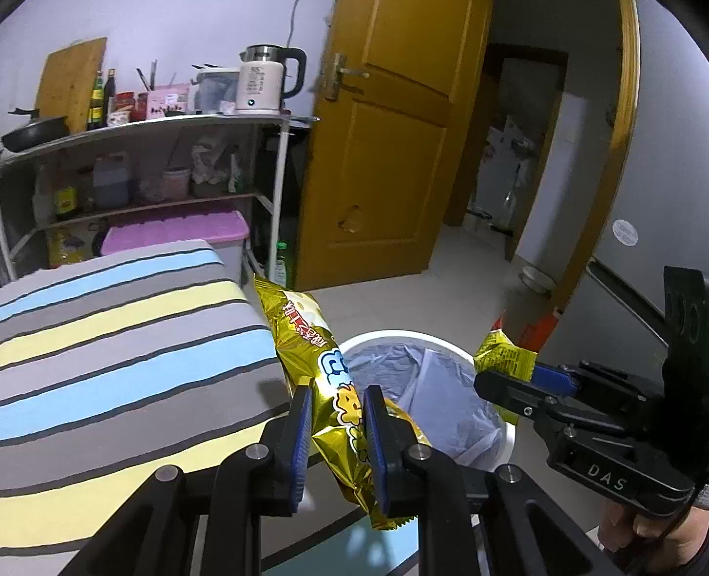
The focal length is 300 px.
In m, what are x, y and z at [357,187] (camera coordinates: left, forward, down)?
(-0.016, 1.162, -0.404)

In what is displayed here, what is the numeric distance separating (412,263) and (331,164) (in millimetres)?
765

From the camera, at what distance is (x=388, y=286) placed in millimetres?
1493

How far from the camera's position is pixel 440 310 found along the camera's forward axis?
141.6cm

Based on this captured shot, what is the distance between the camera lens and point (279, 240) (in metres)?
1.200

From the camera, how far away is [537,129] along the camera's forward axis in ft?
8.527

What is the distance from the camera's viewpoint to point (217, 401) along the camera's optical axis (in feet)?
0.693

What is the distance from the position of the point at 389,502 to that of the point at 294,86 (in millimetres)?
1035

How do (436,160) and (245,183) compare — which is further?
(436,160)

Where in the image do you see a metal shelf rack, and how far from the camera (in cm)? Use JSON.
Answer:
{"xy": [149, 136], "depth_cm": 90.0}

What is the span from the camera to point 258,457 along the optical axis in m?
0.068

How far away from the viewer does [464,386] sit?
385 millimetres

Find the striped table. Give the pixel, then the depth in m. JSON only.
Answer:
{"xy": [100, 365], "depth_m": 0.199}

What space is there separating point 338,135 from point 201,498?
43.97 inches

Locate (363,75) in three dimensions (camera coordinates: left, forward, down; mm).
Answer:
(-42, 857, -749)

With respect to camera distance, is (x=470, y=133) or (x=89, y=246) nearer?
(x=89, y=246)

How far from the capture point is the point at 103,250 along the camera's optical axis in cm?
71.9

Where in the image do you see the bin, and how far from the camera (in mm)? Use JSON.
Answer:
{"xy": [507, 433], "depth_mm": 279}

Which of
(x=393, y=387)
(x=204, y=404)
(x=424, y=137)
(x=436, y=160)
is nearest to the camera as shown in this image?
(x=204, y=404)

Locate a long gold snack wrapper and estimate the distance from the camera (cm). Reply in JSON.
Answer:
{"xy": [317, 360], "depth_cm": 12.0}

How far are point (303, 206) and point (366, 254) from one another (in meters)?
0.411
